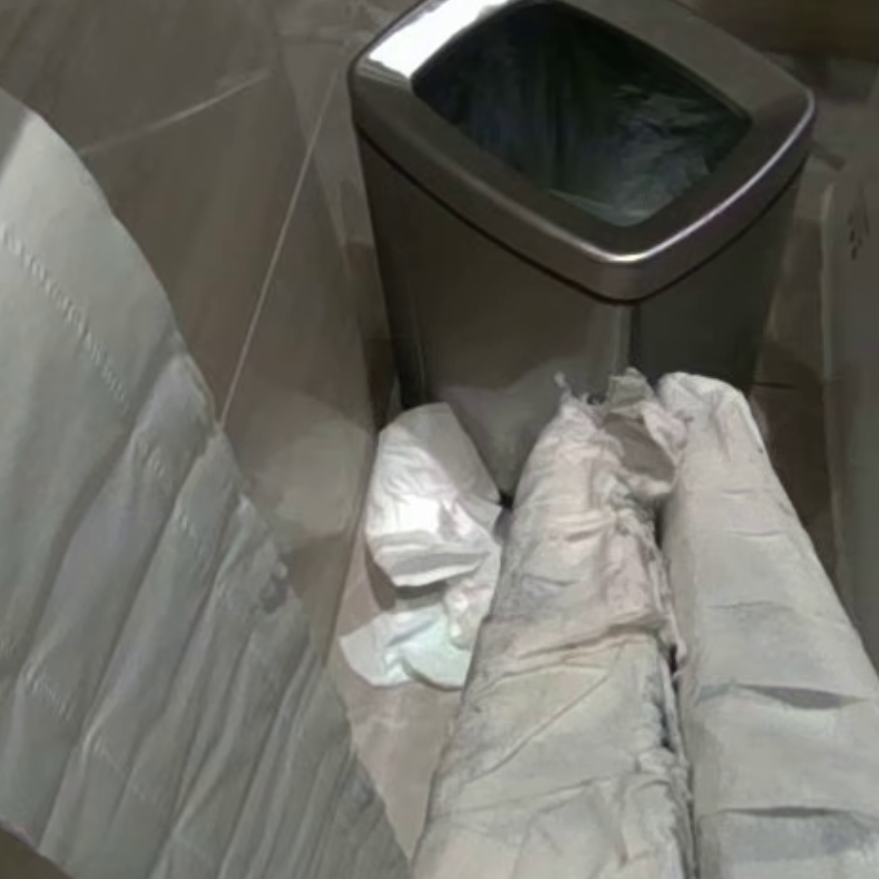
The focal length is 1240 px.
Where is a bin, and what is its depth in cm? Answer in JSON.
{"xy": [583, 132], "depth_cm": 78.6}
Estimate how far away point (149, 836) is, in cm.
29.4
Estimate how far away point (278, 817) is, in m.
0.383
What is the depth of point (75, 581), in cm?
24.6
